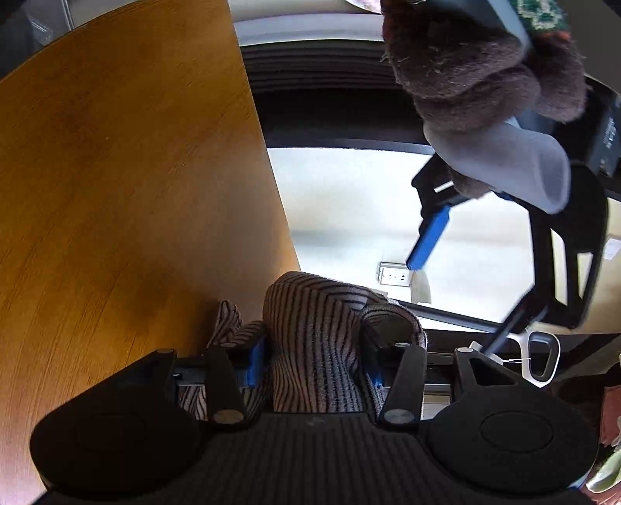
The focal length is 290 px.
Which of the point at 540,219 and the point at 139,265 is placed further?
the point at 540,219

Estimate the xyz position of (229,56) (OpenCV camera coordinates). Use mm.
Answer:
(-53, -129, 142)

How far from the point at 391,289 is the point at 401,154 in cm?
46.2

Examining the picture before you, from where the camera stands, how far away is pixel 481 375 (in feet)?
0.237

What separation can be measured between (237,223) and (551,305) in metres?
0.207

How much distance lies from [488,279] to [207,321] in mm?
810

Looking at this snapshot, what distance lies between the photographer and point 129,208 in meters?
0.096

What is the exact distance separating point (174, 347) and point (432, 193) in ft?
0.667

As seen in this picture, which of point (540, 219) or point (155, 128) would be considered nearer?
point (155, 128)

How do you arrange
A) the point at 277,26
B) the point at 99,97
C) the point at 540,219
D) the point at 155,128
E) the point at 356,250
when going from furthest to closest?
the point at 356,250 > the point at 277,26 > the point at 540,219 > the point at 155,128 > the point at 99,97

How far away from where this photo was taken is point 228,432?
5.1cm

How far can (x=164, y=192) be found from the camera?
4.56 inches

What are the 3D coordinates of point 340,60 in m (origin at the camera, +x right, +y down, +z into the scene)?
(0.061, -0.459, 0.539)

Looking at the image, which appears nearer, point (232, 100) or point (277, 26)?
point (232, 100)

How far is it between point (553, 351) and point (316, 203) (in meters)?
0.695

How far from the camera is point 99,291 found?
8.4 cm

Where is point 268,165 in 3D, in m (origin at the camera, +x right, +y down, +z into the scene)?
(-0.039, -0.083, 0.235)

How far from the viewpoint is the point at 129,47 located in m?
0.071

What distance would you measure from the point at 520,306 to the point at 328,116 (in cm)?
48.4

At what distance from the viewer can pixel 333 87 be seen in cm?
57.4

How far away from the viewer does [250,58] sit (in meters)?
0.559

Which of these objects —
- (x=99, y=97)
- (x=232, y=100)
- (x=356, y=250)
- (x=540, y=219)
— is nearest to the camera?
(x=99, y=97)

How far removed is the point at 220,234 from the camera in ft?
0.565
